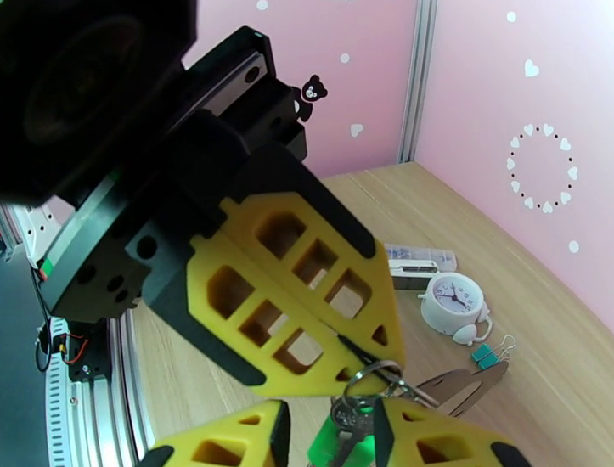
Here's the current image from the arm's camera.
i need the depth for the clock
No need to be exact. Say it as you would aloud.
forty-seven centimetres
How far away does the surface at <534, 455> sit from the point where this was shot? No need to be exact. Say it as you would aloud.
twenty-nine centimetres
